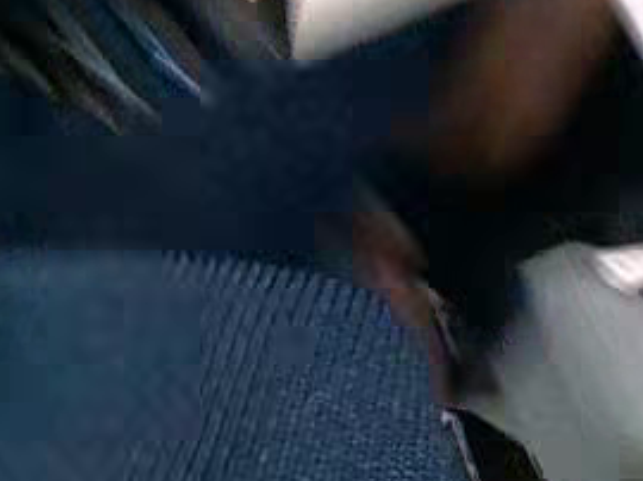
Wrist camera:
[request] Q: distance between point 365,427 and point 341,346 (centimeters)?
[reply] 0.9 centimeters
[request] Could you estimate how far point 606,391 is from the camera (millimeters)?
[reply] 881 millimeters
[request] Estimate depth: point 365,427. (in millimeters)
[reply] 79 millimeters
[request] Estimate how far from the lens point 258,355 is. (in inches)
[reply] 3.2 inches
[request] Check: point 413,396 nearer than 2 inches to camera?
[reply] no
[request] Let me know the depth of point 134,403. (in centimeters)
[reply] 7.5 centimeters
